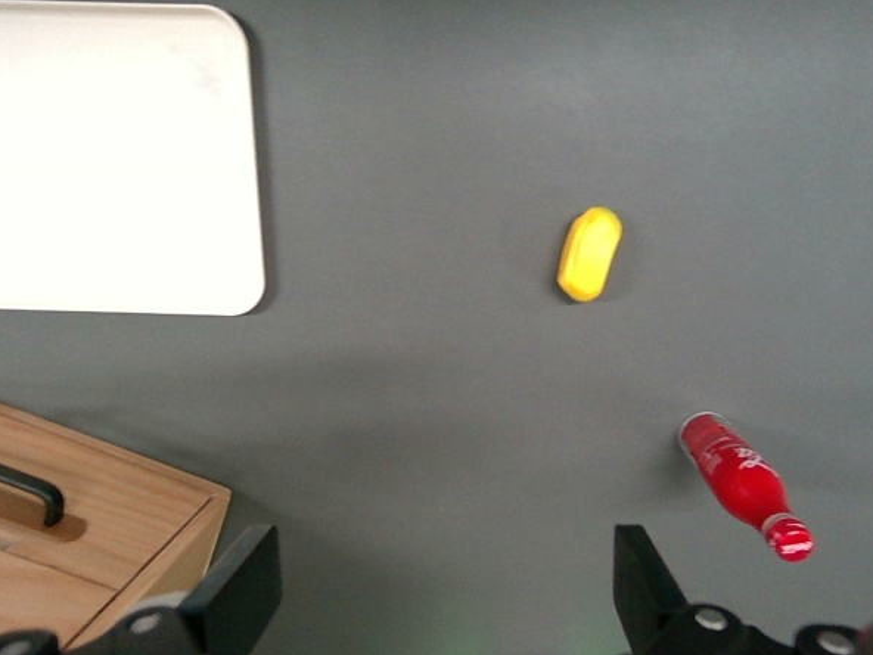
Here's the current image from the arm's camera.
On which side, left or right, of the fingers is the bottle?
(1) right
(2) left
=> 1
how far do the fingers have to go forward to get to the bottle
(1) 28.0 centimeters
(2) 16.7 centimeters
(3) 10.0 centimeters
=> 1
